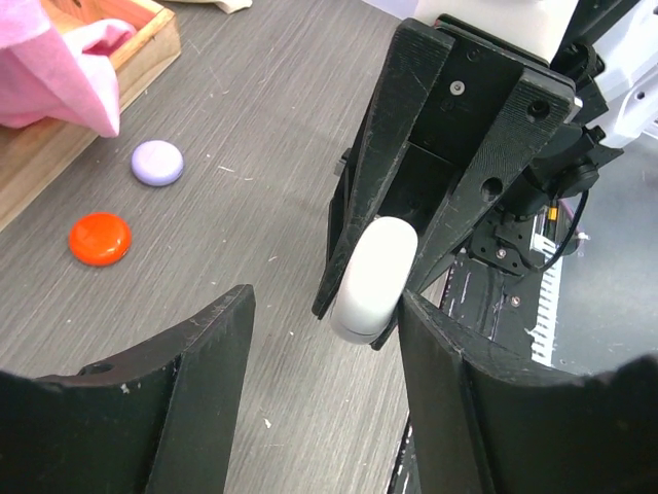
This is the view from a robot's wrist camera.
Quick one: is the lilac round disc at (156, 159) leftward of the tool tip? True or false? True
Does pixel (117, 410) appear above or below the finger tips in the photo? Below
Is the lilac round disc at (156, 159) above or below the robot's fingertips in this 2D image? Above
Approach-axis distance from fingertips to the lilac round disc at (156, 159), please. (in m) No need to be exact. About 0.24 m
